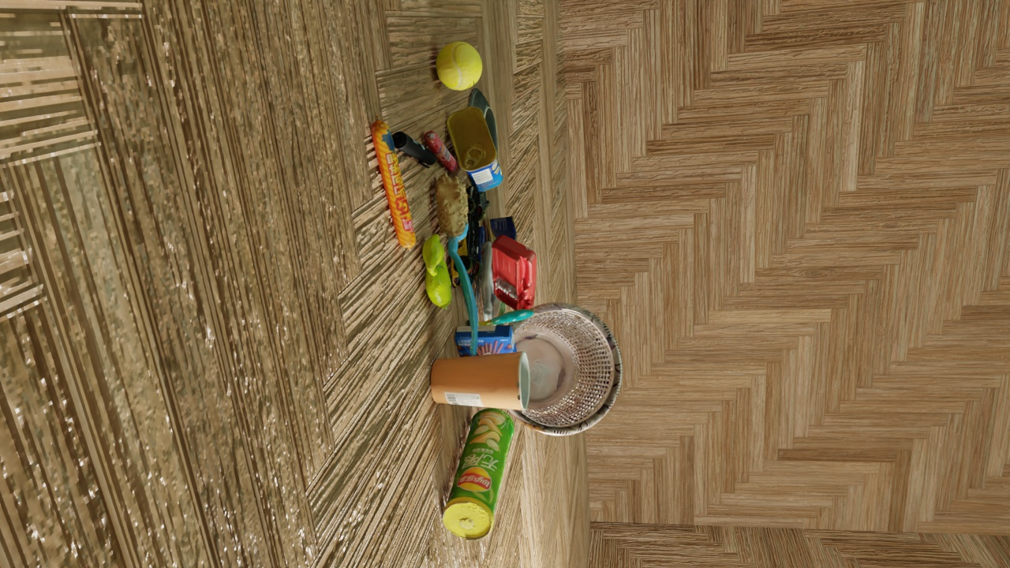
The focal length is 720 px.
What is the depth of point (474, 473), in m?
1.036
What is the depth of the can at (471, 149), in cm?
108.6
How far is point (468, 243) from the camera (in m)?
1.054
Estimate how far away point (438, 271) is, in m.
0.919
